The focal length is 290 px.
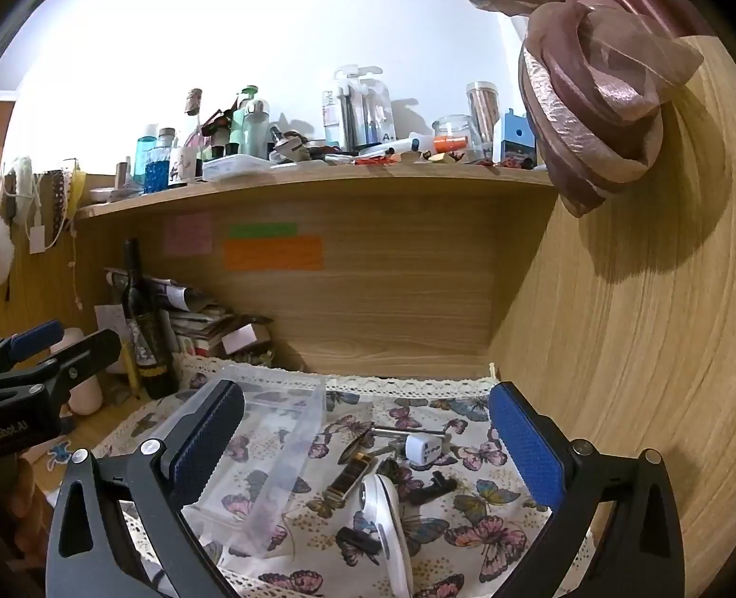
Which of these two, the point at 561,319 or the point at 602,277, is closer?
the point at 602,277

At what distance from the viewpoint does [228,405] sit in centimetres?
8.8

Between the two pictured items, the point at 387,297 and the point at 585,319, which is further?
the point at 387,297

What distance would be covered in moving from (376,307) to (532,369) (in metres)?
0.300

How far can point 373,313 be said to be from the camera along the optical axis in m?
0.545

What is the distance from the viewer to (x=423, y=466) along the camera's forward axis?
0.320 m

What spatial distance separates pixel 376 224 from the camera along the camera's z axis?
1.654 ft

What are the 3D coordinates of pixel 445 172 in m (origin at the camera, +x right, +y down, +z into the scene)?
(0.079, -0.130, 0.273)

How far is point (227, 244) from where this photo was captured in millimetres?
534

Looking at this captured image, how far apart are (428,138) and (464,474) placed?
0.409 meters

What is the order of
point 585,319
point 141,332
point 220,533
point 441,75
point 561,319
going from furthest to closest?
point 441,75 > point 141,332 > point 561,319 > point 585,319 > point 220,533

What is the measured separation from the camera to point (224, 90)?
47.0cm

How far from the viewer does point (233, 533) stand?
167mm

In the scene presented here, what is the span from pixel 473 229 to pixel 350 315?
0.277 meters

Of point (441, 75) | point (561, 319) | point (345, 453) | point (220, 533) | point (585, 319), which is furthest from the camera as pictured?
point (441, 75)

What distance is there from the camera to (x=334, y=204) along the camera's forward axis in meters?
0.501

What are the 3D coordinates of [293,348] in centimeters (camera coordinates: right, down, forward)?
(-15.1, 10.0, 57.5)

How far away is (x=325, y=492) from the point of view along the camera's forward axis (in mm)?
277

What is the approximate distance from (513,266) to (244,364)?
478mm

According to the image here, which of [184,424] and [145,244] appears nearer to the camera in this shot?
[184,424]

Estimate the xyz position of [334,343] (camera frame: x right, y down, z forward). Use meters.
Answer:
(-0.064, 0.085, 0.565)

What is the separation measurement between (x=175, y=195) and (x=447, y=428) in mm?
497

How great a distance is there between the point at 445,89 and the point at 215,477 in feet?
2.373
